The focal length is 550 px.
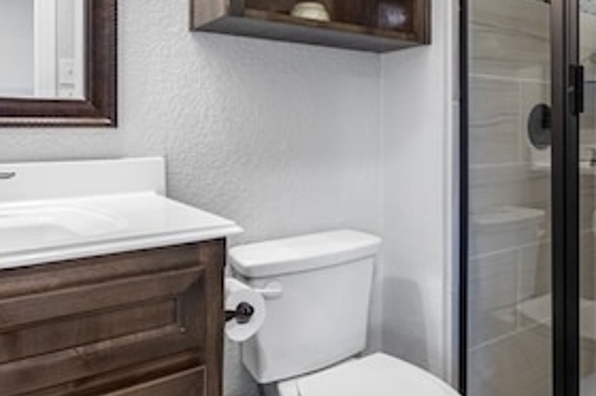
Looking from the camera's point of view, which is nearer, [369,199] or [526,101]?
[526,101]

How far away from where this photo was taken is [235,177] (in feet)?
5.26

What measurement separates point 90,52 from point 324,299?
859 mm

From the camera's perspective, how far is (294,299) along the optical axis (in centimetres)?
148

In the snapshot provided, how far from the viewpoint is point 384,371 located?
1.48m

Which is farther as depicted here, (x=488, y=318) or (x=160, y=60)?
(x=488, y=318)

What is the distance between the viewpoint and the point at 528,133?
5.23ft

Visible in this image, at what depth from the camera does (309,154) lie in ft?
5.67

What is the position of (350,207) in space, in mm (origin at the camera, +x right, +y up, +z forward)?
(182, -21, 1840)

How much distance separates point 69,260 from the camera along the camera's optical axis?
2.93 feet

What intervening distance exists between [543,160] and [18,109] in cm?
137

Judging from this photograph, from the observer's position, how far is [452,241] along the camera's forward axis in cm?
172

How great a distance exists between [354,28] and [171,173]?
64 cm

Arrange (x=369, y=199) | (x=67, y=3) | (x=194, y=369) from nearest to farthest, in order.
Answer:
(x=194, y=369) → (x=67, y=3) → (x=369, y=199)

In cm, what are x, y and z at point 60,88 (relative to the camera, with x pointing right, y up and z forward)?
(-55, 27, 132)

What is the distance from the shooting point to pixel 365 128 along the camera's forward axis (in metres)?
1.84

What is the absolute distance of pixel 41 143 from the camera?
132 centimetres

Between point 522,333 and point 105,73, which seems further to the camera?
point 522,333

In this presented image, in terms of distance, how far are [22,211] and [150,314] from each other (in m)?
0.43

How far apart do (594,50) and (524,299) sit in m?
0.78

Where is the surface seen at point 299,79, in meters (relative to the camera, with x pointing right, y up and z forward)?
(0.01, 0.37, 1.67)

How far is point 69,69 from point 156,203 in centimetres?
38

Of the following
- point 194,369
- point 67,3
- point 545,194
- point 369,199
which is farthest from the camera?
point 369,199
